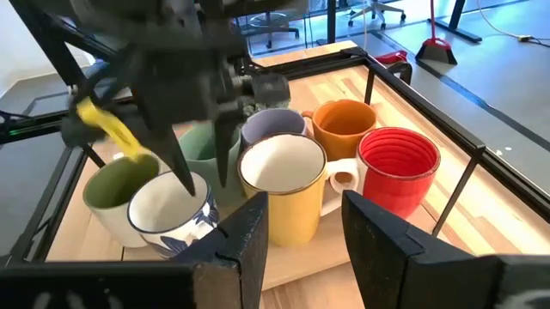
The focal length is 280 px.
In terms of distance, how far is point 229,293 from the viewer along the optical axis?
5.2 cm

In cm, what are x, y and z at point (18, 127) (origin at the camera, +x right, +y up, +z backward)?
(-66.1, 7.2, -69.6)

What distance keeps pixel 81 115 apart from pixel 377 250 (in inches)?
8.81

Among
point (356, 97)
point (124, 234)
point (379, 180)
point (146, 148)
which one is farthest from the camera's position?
point (356, 97)

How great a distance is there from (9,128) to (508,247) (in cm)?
104.3

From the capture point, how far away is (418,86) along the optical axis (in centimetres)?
227.2

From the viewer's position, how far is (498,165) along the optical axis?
0.46 metres

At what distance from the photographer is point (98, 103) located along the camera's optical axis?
0.20 m

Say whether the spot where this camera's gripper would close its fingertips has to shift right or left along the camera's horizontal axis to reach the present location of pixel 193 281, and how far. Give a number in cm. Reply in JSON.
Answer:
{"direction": "left", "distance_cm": 2.2}

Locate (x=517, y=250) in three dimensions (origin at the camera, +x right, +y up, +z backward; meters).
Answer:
(0.312, -0.124, -0.363)

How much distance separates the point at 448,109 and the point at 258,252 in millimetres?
2310

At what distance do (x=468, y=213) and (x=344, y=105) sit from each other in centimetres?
24.5

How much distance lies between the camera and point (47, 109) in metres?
2.57

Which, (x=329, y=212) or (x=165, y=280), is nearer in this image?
(x=165, y=280)

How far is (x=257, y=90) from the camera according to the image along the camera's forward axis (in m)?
0.23

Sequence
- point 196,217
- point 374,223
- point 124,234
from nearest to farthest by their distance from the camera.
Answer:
point 374,223, point 196,217, point 124,234

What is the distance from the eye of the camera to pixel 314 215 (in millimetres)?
321

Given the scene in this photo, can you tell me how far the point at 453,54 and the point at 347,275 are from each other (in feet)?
9.70

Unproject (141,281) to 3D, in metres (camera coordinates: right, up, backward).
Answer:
(-0.018, -0.016, -0.035)

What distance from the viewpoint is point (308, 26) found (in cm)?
331.8

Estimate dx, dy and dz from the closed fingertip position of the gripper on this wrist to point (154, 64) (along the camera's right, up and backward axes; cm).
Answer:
(-9.1, 7.7, -6.7)

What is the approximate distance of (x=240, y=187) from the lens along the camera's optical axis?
1.315 ft

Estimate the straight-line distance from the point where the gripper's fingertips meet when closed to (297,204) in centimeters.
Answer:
17.8

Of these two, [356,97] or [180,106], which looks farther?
[356,97]

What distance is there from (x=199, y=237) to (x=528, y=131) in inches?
87.33

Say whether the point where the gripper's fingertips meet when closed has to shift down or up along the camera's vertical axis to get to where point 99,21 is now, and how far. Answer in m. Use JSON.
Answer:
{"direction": "up", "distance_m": 0.095}

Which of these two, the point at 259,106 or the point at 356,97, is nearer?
the point at 259,106
